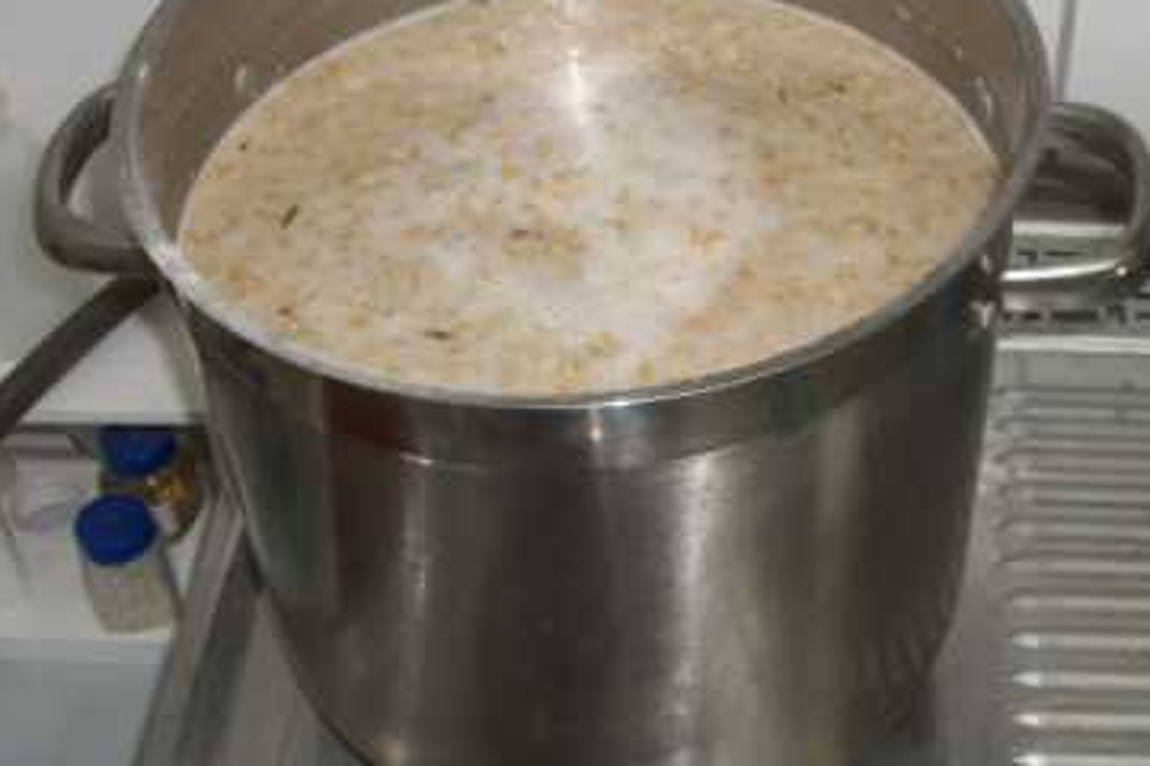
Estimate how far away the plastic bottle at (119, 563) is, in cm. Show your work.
Endpoints: (106, 492), (141, 634)
Real size ≈ 5.1 cm
Size in pixels = √((141 - 106)² + (634 - 492)²) = 146 px
Focal length ≈ 1830 px
Distance = focal length × real size / size in pixels = 1830 × 5.1 / 146 = 63.9 cm
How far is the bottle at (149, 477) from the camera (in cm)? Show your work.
Endpoints: (171, 428), (172, 542)
Real size ≈ 4.1 cm
Size in pixels = √((172 - 171)² + (542 - 428)²) = 114 px
Distance = focal length × real size / size in pixels = 1830 × 4.1 / 114 = 65.8 cm
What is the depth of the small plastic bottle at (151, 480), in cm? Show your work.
Endpoints: (171, 429), (172, 542)
Real size ≈ 4.1 cm
Size in pixels = √((172 - 171)² + (542 - 429)²) = 113 px
Distance = focal length × real size / size in pixels = 1830 × 4.1 / 113 = 66.4 cm
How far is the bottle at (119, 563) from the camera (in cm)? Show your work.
Endpoints: (106, 492), (142, 633)
Real size ≈ 5.1 cm
Size in pixels = √((142 - 106)² + (633 - 492)²) = 146 px
Distance = focal length × real size / size in pixels = 1830 × 5.1 / 146 = 63.9 cm
